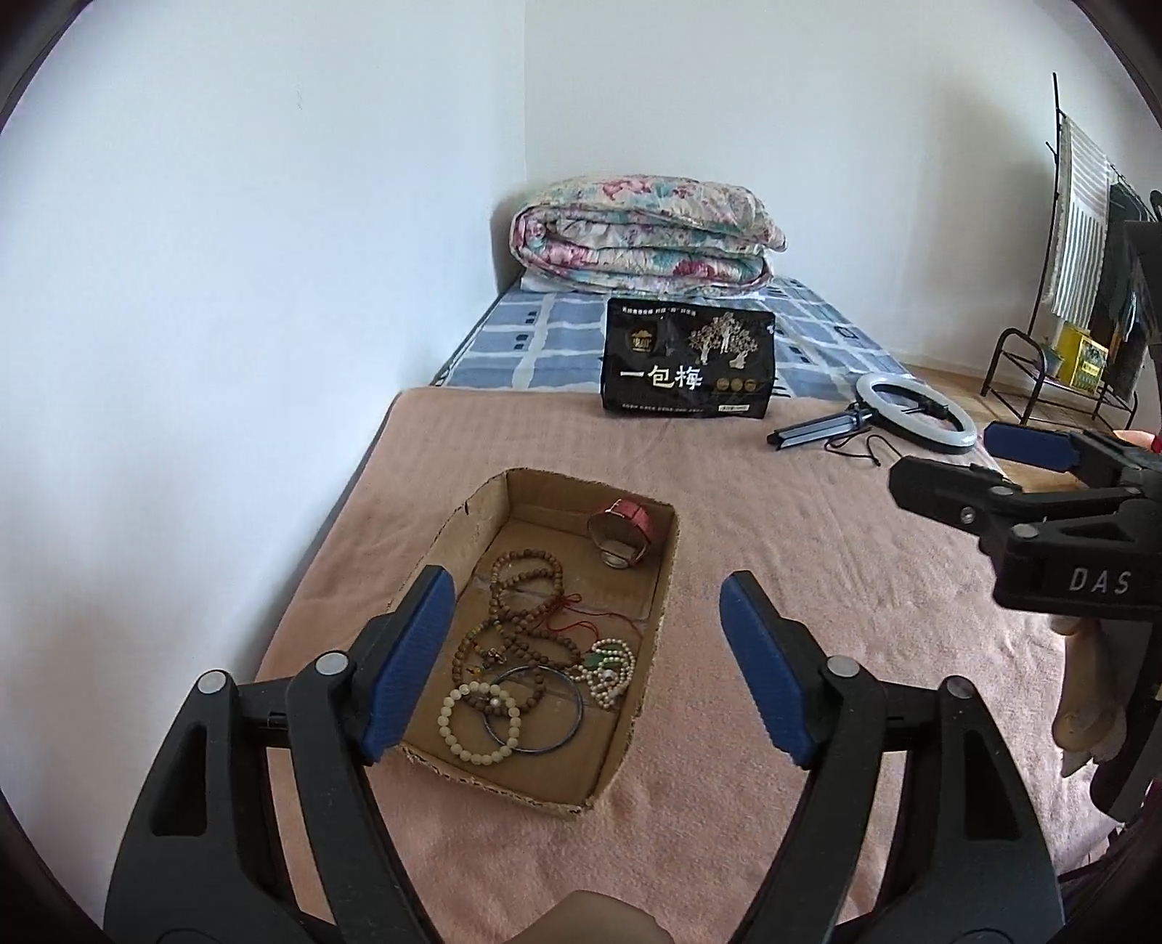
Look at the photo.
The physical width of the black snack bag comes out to 148 mm.
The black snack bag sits 569 mm from the camera.
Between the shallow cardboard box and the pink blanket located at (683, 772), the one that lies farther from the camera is the shallow cardboard box.
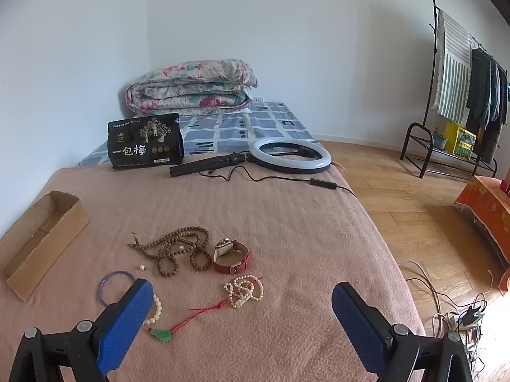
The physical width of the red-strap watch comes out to 61 mm.
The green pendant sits 245 mm from the camera.
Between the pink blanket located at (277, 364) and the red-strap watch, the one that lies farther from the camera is the red-strap watch.
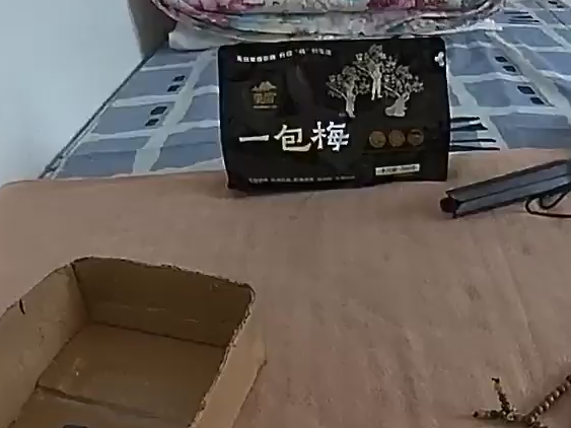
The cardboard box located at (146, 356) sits 441 mm from the camera.
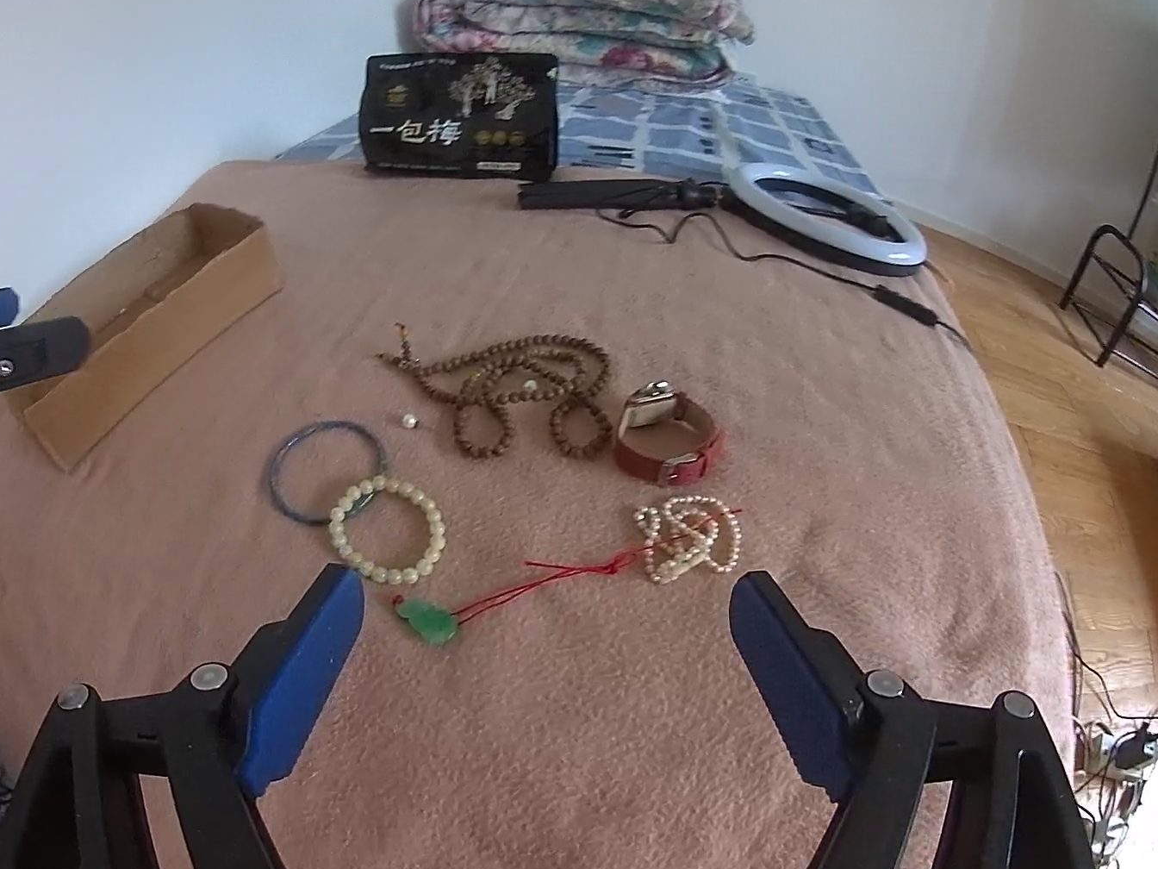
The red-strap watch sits 298 mm from the camera.
